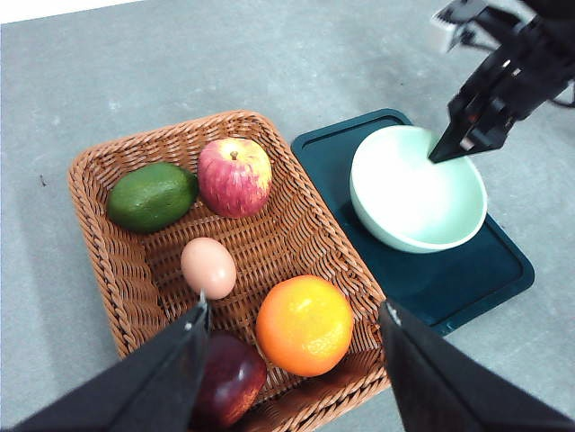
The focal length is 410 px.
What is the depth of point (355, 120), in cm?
52.1
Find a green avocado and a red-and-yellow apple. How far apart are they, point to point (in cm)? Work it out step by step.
Green avocado: pixel (156, 193), depth ≈ 36.4 cm
Red-and-yellow apple: pixel (234, 168), depth ≈ 36.3 cm
Gap across the image ≈ 7.3 cm
Depth gap = 36.4 − 36.3 = 0.1 cm
Total distance = √(gap across the image² + depth gap²) = √(7.3² + 0.1²) = 7.3 cm
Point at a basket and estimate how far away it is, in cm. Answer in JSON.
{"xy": [294, 238], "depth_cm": 39.9}
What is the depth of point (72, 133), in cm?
46.9
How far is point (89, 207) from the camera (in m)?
0.35
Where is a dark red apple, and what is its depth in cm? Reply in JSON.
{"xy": [234, 373], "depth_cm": 28.4}
